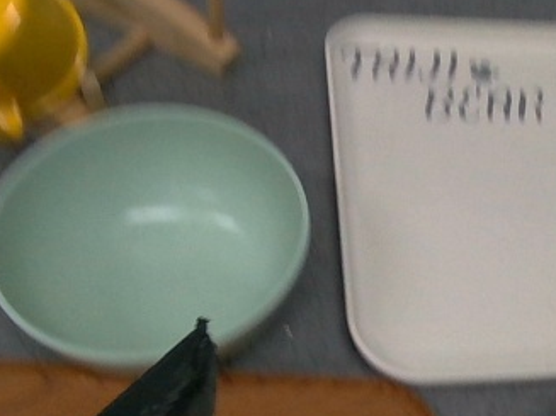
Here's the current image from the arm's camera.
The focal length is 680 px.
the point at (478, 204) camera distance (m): 0.380
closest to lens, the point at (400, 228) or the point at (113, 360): point at (113, 360)
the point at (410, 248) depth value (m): 0.357
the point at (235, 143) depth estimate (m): 0.337
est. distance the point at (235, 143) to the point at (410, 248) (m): 0.107
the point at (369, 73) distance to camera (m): 0.455
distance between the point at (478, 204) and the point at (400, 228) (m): 0.052
